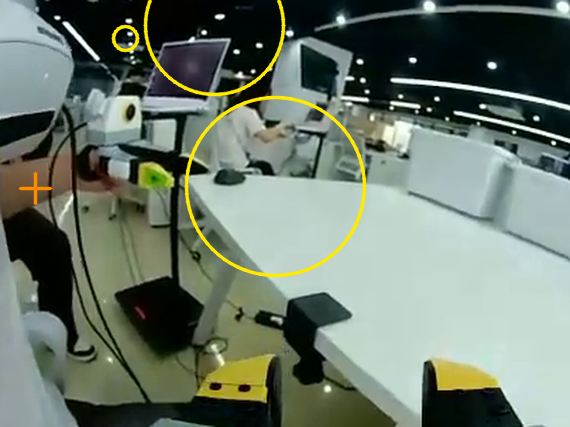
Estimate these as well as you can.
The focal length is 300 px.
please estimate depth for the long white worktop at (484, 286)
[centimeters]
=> About 39 cm.
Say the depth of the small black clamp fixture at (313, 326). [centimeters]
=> About 27 cm.
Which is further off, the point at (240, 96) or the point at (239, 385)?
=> The point at (240, 96).
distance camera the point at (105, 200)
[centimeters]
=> About 259 cm.
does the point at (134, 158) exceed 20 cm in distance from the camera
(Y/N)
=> Y.
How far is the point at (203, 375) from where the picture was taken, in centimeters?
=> About 101 cm.
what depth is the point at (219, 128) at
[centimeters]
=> About 187 cm.
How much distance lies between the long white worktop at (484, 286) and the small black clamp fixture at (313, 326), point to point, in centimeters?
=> About 32 cm.
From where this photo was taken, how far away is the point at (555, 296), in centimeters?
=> About 36 cm.
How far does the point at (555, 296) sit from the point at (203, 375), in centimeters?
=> About 115 cm.
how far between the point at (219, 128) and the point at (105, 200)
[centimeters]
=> About 161 cm.
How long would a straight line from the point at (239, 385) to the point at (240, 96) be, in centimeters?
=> About 206 cm.
